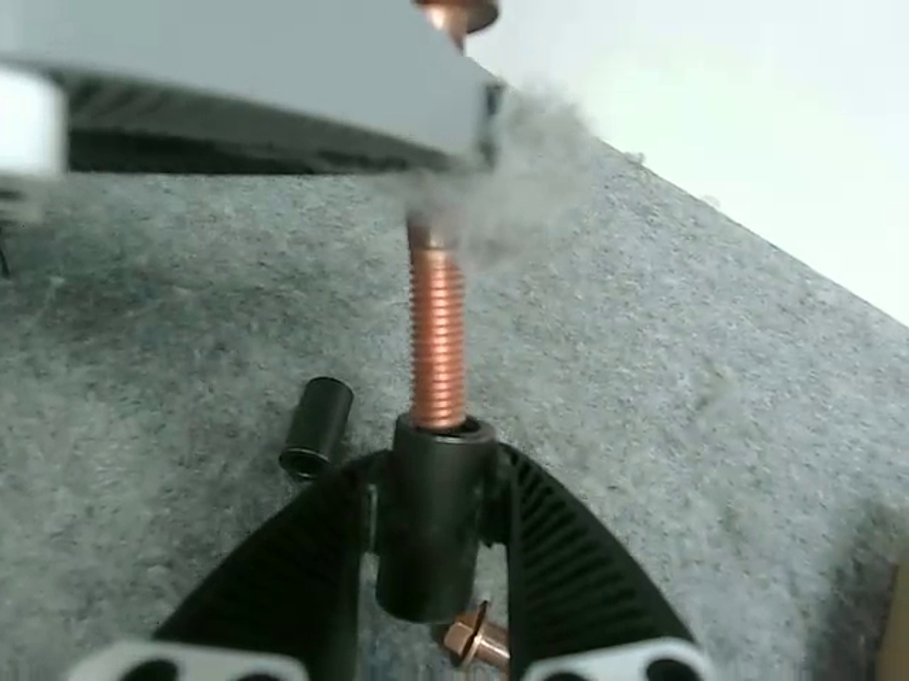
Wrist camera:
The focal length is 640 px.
**How long is the spare black sleeve seen at column 314, row 424 from one end to the other (cm)?**
3.7

**4 cm wide hole, the spare black sleeve seen at column 314, row 424 pass or not
Yes or no?**
Yes.

**I want to know how far the spare black sleeve seen at column 314, row 424 is from the loose bolt seen at column 477, row 639. Answer in cm.**
8.4

**Is the spare black sleeve seen at column 314, row 424 nearer to the camera than the loose bolt seen at column 477, row 639, or the other way round?**
loose bolt

